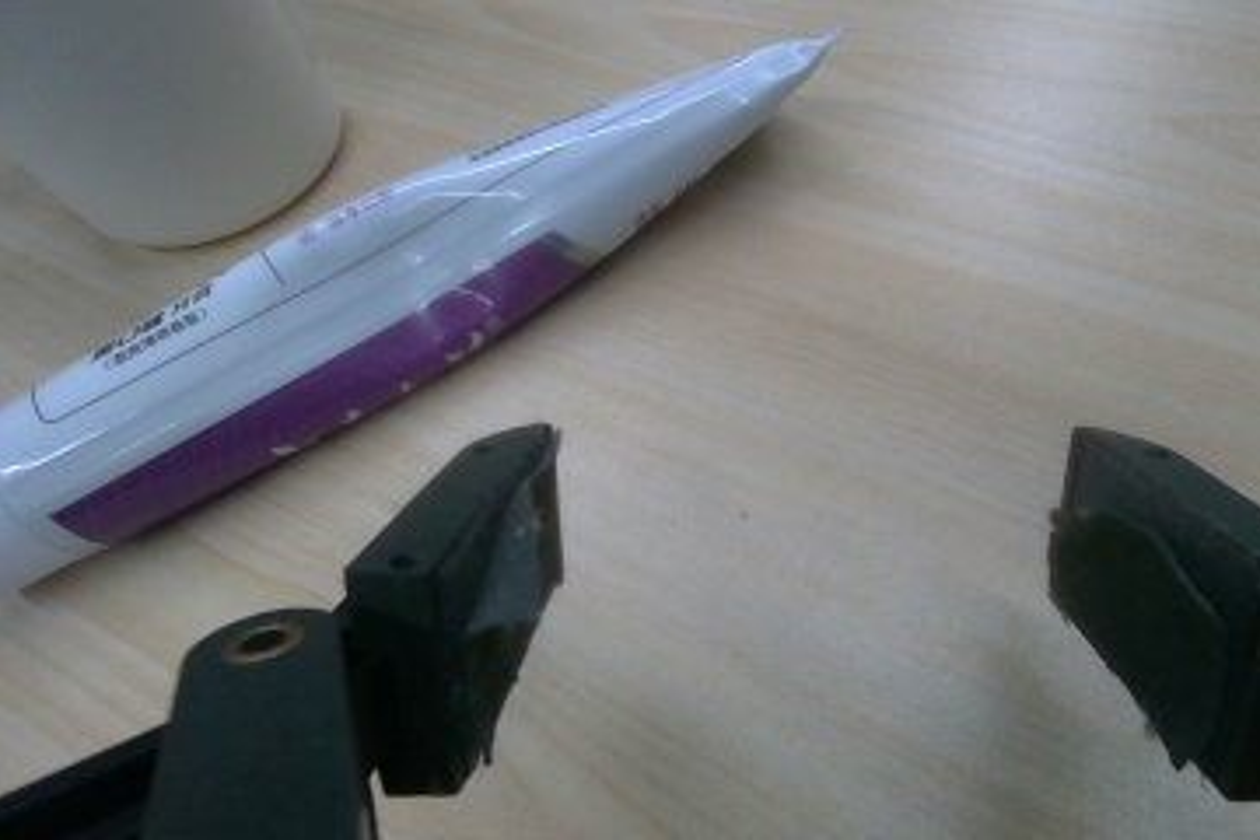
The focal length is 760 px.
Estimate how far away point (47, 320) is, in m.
0.19
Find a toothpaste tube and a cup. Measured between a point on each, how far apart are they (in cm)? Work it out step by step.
Toothpaste tube: pixel (313, 334), depth ≈ 14.2 cm
Cup: pixel (169, 113), depth ≈ 16.8 cm
Gap in the image plane ≈ 7.0 cm
Depth gap = 16.8 - 14.2 = 2.6 cm
Total distance = √(gap in the image plane² + depth gap²) = √(7.0² + 2.6²) = 7.5 cm
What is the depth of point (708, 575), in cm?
13.2
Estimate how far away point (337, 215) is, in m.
0.15
